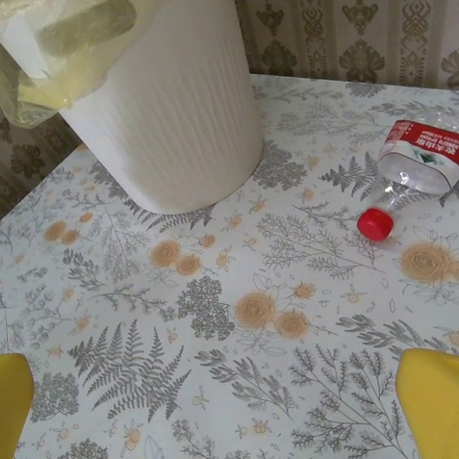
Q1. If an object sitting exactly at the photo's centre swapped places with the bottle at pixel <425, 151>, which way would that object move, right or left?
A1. right

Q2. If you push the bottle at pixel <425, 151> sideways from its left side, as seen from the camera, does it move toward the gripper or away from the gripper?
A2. away from the gripper

